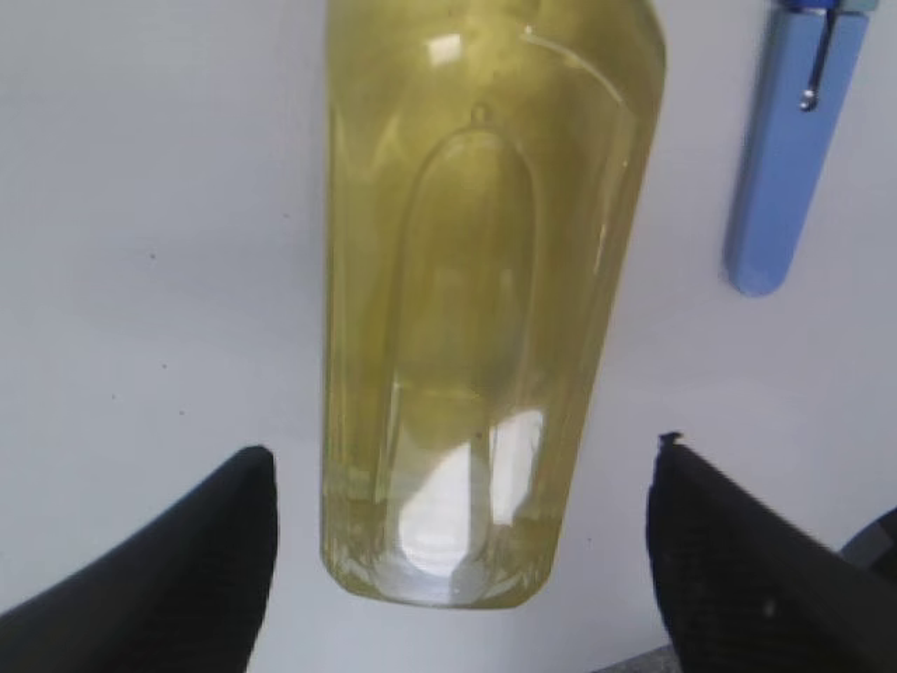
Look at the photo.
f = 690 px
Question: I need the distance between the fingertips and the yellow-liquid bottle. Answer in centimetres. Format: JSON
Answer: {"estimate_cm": 6.4}

